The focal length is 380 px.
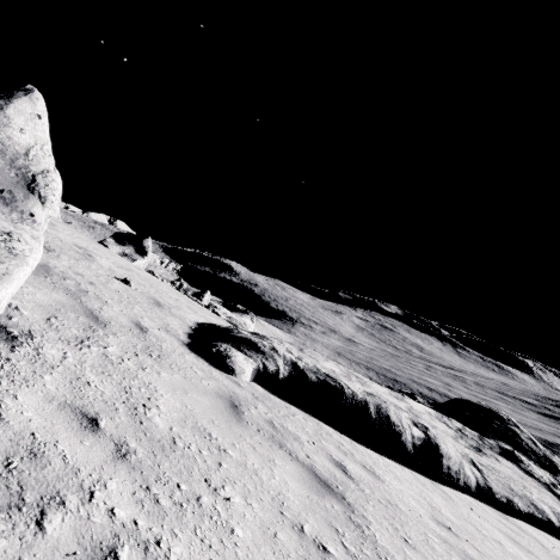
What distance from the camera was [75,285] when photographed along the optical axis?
706cm

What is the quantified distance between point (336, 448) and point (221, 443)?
10.8ft

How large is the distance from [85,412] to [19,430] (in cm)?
69

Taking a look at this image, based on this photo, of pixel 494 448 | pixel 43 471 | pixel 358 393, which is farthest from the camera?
pixel 494 448

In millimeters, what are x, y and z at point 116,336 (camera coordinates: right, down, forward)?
(-2439, 851, 5644)

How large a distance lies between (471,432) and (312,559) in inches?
691

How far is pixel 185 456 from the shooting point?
11.6 feet

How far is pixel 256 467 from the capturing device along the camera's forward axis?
417cm

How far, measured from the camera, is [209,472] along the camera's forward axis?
3.52 metres

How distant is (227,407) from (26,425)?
123 inches

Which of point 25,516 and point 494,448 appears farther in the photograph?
point 494,448

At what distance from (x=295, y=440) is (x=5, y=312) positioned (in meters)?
4.30

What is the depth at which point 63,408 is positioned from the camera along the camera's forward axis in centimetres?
312

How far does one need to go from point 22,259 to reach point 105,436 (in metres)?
2.48

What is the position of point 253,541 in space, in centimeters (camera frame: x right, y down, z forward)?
(-21, 204, 293)

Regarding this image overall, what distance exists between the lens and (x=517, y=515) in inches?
417

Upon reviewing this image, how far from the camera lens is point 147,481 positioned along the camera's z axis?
2867mm

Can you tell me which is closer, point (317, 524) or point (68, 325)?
point (317, 524)

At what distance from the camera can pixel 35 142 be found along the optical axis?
5.42m

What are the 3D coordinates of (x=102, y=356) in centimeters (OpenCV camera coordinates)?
(-216, 94, 459)

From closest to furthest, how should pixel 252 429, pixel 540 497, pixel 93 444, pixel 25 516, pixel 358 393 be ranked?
pixel 25 516 → pixel 93 444 → pixel 252 429 → pixel 358 393 → pixel 540 497

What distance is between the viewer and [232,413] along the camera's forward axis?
5380 millimetres

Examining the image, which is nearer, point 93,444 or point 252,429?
point 93,444
